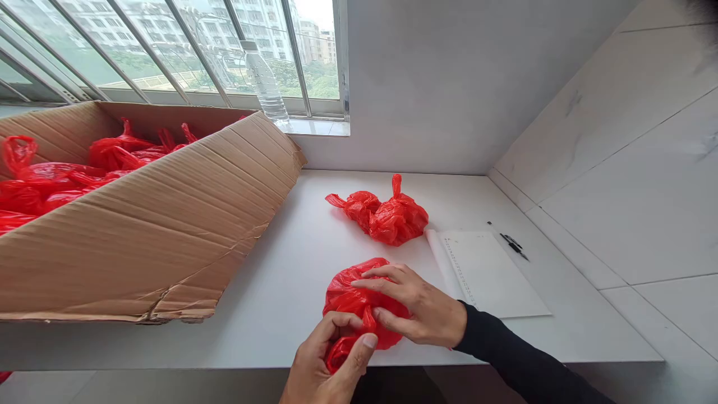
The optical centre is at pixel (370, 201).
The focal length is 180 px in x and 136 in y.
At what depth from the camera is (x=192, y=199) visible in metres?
0.257

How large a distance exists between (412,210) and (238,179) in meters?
0.352

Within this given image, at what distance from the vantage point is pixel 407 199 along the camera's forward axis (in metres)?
0.405

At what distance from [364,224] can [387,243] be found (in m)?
0.071

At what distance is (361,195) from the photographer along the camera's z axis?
1.456 ft

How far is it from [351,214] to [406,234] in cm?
13.2

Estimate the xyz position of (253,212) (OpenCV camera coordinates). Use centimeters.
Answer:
(-21.9, 2.7, 33.2)

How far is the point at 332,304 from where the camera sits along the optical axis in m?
0.278

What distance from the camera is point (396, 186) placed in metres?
0.422

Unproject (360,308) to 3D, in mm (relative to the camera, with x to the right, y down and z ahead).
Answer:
(-14, 190, 237)

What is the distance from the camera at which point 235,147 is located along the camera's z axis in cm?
34.0

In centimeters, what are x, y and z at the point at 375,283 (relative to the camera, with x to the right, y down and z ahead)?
(0.7, 14.6, 23.7)

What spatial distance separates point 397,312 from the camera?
0.836ft

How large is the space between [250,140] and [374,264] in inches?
16.59

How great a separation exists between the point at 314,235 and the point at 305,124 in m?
0.514

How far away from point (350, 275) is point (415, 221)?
0.198 metres

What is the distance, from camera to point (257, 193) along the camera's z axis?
0.351 metres

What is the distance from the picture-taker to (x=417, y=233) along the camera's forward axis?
41.2 cm
